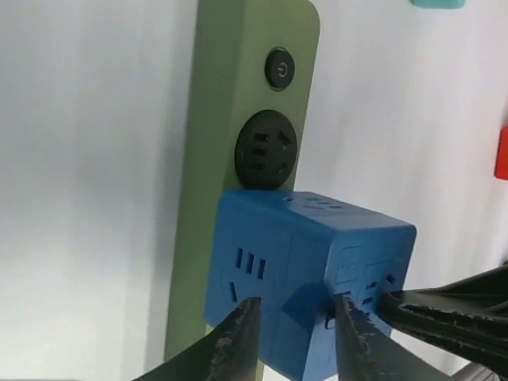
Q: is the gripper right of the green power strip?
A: Yes
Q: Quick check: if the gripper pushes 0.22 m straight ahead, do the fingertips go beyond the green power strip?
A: Yes
